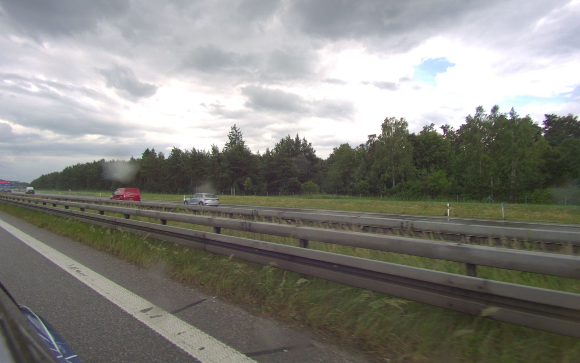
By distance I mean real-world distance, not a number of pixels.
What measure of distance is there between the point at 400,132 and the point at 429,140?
351 inches

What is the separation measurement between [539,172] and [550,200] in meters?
4.35

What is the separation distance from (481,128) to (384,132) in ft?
46.2

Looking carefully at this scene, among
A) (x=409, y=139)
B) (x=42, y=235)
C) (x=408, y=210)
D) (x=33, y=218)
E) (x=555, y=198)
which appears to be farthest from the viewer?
(x=409, y=139)

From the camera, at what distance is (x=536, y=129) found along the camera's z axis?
132 ft

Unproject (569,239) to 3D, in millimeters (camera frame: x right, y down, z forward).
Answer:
(3732, 750, 3957)

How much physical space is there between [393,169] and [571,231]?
48.3m

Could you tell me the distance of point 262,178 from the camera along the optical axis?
240 ft

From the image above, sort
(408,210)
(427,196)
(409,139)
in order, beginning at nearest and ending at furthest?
(408,210), (427,196), (409,139)

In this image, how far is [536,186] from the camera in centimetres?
3901

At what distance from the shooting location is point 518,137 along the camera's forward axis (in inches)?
1508

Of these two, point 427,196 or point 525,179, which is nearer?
point 525,179

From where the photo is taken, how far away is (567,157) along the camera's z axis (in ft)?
143

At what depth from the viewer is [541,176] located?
125 feet

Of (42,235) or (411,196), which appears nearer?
(42,235)

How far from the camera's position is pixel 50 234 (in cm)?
956

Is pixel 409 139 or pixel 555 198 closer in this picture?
pixel 555 198

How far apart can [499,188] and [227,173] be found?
57593 mm

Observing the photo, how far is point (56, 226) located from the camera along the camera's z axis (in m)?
10.4

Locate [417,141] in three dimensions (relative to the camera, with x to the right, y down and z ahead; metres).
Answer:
(25.59, -7.38, 58.20)

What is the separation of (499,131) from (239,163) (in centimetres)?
5665

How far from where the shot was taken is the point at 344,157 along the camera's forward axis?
66.4 m

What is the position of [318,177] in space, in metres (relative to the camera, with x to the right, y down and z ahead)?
(7.52, -0.62, 68.98)
